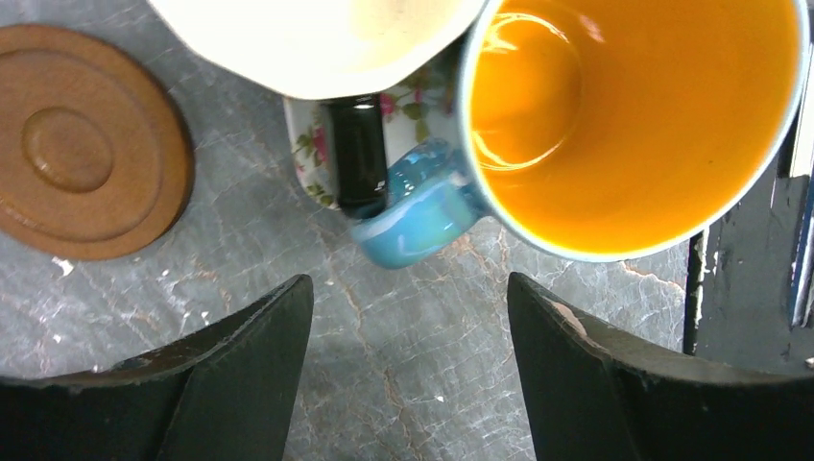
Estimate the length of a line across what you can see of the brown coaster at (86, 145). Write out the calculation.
Real size ≈ 10.4 cm
Edges: (96, 39), (96, 258)
Size in the image = 258 - 39 = 219 px
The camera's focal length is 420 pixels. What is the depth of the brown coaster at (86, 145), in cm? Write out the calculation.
Distance = focal length × real size / size in the image = 420 × 10.4 / 219 = 19.9 cm
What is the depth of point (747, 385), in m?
0.043
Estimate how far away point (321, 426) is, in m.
0.266
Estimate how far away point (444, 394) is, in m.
0.265
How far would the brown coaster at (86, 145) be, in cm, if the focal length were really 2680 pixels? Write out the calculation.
Distance = focal length × real size / size in the image = 2680 × 10.4 / 219 = 127.3 cm
